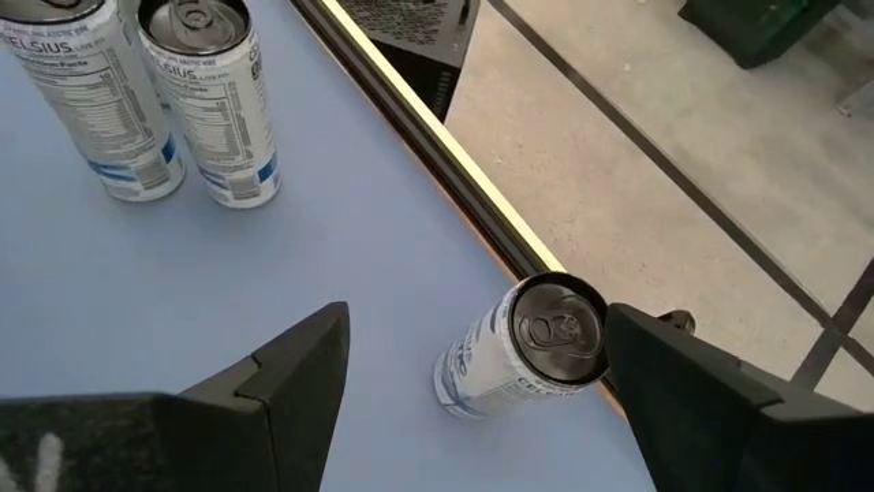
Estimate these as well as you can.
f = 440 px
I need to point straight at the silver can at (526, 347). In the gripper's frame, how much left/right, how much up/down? 26 mm right and 55 mm down
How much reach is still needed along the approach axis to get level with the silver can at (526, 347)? 72 mm
